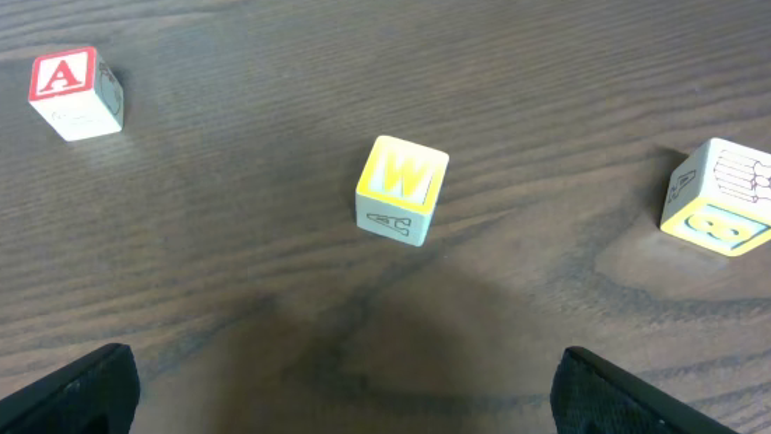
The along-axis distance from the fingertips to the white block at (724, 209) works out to 79 mm.
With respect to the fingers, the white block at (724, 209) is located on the right.
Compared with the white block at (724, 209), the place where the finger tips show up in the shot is lower.
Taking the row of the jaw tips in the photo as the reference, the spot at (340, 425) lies below it.
